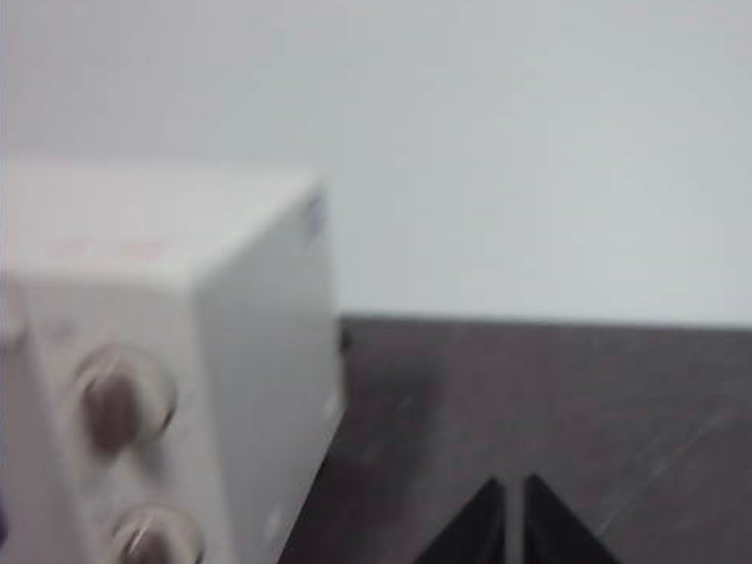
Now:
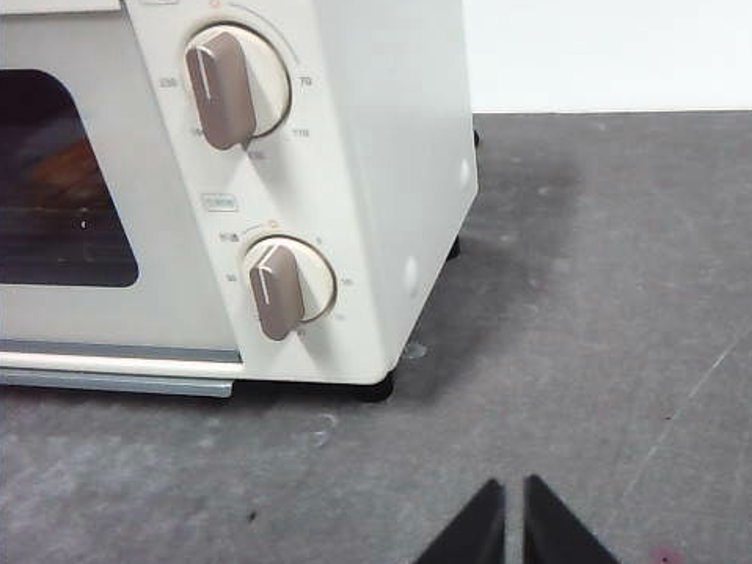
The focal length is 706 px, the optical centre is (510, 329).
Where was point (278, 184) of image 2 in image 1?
[154, 472]
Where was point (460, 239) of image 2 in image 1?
[326, 460]
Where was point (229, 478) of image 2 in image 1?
out of view
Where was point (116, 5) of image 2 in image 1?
[23, 329]
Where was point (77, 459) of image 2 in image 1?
out of view
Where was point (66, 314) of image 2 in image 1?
out of view
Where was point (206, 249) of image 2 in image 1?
[78, 519]
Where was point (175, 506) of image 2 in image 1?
out of view
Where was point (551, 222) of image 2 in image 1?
[412, 437]
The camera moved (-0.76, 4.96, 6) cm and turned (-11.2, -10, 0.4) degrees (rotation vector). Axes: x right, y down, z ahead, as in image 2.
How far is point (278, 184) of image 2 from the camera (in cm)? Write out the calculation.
In image 1: (154, 472)
Lens distortion: small
Corrected for the turn = (154, 472) rotated by (11.2, 10, -0.4) degrees = (303, 329)
Disparity in y = 329 − 184 = 145 px
Pixels from centre = 329 − 329 = 0 px
Depth = (focal length × move down − pixels from centre × move ahead) / disparity = (706 × 4.96 − 0 × 6) / 145 = (3501.76 − 0) / 145 = 3501.76 / 145 = 24.2 cm
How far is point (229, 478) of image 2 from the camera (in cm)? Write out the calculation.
In image 1: out of view, so can't triangulate
Depth by eye ≈ 29.4 cm
